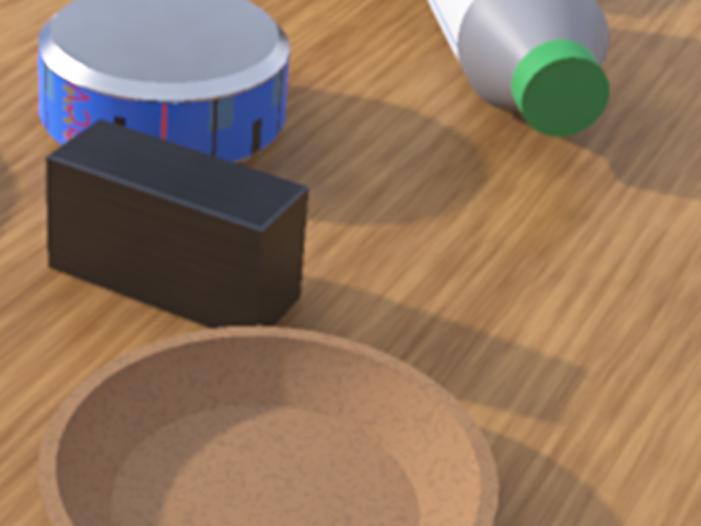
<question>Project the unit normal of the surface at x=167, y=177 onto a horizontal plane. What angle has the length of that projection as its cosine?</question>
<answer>90 deg</answer>
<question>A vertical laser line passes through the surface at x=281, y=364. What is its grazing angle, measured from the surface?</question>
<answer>46 deg</answer>
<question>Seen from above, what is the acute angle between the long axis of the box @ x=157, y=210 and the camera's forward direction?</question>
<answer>66 deg</answer>
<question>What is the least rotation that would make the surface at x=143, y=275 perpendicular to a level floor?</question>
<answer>0 deg</answer>
